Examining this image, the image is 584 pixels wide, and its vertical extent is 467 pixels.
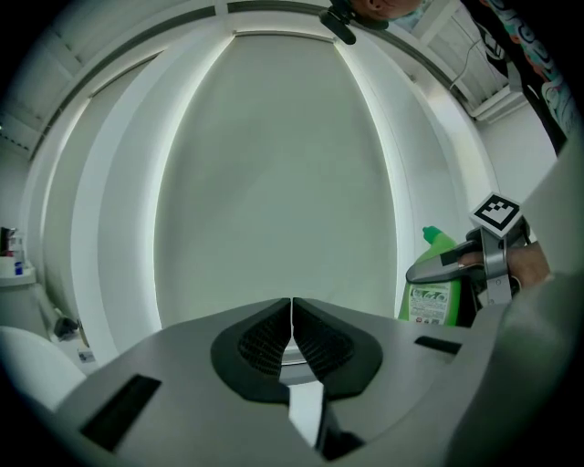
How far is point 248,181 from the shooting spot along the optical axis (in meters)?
0.370

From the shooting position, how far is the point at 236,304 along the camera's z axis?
343 millimetres

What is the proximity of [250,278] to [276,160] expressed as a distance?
13.71 inches

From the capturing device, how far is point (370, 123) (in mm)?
454

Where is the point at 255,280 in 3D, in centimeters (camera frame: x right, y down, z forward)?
(-10.1, 13.1, 35.5)

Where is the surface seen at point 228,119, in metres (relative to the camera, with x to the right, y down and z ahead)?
(-0.222, -0.396, 0.375)

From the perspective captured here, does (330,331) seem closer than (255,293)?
Yes

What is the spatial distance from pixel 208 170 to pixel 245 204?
16.5cm

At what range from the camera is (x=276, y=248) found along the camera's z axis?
14.48 inches

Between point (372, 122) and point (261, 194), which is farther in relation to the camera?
point (372, 122)

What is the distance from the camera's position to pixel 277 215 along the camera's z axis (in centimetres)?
37.5

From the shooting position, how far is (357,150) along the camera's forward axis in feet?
1.401

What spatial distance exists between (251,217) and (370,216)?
14.62 inches

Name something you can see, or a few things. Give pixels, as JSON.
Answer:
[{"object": "bottle", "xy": [436, 295]}]

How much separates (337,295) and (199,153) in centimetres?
61.7

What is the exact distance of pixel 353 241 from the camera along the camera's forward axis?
1.308 feet

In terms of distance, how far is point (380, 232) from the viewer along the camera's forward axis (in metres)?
0.414

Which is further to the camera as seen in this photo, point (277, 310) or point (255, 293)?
point (255, 293)
